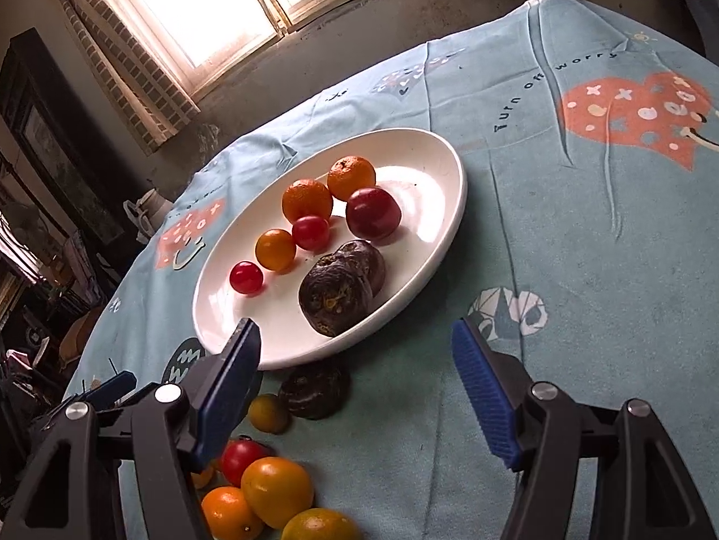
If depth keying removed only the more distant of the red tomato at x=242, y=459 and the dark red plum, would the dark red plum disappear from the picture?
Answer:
Yes.
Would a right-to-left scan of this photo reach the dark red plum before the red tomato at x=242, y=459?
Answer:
Yes.
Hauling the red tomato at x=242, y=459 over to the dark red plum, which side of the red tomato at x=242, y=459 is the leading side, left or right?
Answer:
Right.
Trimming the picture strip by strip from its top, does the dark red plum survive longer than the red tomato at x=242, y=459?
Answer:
No.
